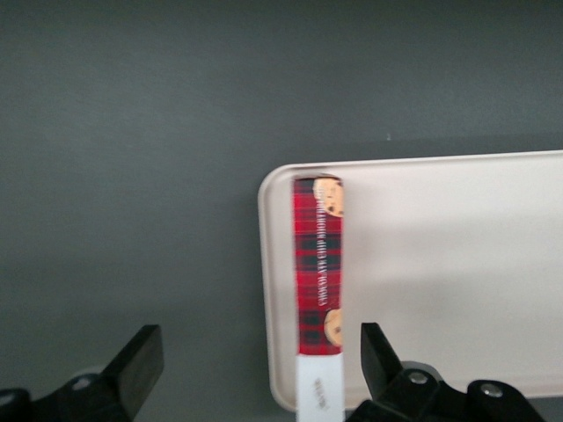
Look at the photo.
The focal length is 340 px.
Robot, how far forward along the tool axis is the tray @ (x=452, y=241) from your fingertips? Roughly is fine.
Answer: 17 centimetres
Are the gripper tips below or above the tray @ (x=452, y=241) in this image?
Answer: Below
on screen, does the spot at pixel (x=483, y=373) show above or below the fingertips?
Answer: Below
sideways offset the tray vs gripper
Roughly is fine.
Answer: Right 18 centimetres
